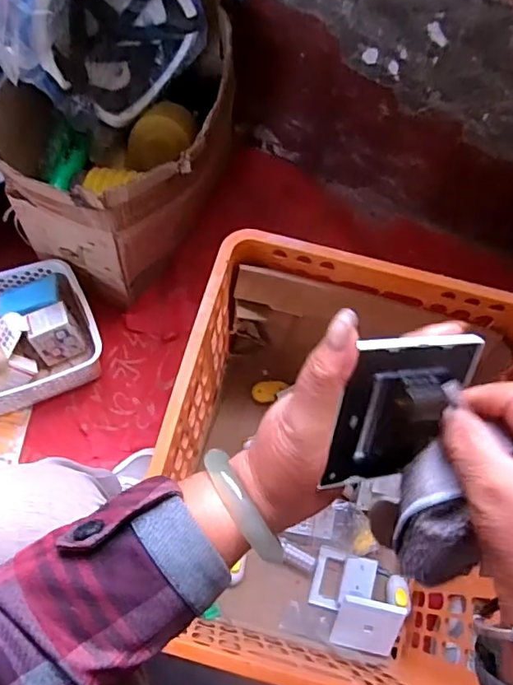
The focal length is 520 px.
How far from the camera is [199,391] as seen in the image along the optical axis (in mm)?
637

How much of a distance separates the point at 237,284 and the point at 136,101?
335 mm

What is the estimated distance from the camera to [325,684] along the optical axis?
0.450 metres

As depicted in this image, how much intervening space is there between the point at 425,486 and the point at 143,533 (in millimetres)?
151

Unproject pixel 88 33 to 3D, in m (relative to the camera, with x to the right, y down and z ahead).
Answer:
(-0.235, -0.415, 0.798)

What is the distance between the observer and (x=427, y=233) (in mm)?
969

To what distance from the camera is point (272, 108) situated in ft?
3.224

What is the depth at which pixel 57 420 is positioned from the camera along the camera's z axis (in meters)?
0.849

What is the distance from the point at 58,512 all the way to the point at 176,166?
0.508 m

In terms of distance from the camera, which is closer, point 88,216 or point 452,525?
point 452,525

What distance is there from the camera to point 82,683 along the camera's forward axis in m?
0.235

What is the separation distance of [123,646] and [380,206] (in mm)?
954

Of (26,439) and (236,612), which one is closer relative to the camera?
(236,612)

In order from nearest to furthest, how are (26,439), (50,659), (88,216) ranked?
1. (50,659)
2. (88,216)
3. (26,439)

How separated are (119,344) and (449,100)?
2.018 feet

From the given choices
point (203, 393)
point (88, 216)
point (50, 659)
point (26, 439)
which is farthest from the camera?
point (26, 439)

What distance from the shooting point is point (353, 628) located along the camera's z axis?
66.9 cm

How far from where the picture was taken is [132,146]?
0.810m

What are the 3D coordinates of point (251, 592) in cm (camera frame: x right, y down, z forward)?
(-0.7, 36.5, 71.3)

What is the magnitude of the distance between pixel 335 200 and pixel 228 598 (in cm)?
69.8

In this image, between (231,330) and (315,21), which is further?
(315,21)

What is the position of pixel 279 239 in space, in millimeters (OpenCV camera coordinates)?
(25, -115, 647)

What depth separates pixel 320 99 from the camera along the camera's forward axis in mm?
932
